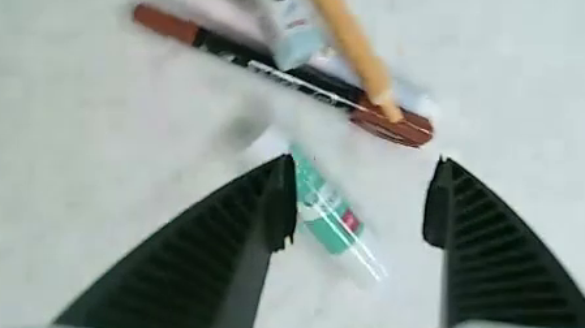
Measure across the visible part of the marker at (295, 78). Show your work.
Actual size ≈ 13.8 cm
Opposite edges: (137, 5), (429, 140)
Apparent size = sqrt((429 - 137)^2 + (140 - 5)^2) = 322 px
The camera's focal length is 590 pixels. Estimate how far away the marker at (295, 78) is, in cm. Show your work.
Distance from the camera = focal length * actual size / apparent size = 590 * 13.8 / 322 = 25.3 cm
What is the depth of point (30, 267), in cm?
21.9
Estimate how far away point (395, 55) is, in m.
0.275
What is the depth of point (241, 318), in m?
0.100
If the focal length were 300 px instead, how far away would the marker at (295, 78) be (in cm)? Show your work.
Distance from the camera = focal length * actual size / apparent size = 300 * 13.8 / 322 = 12.9 cm
